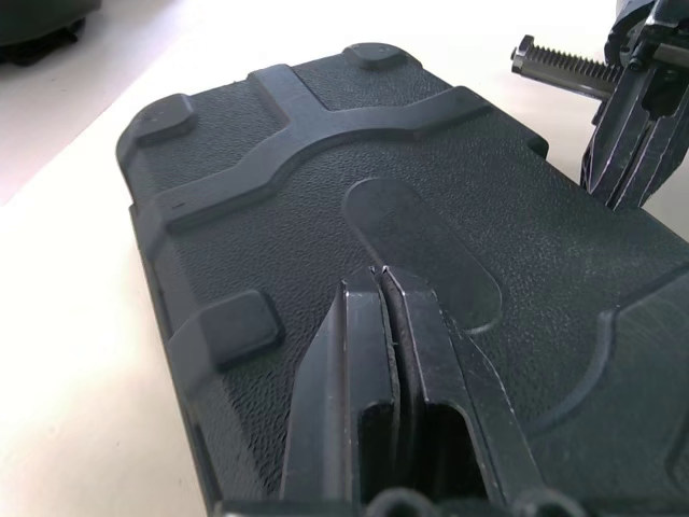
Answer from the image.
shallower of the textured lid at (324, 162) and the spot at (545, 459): The spot at (545, 459).
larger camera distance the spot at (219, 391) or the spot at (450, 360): The spot at (219, 391).
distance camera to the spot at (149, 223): 0.135 m.
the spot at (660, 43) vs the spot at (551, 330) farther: The spot at (660, 43).
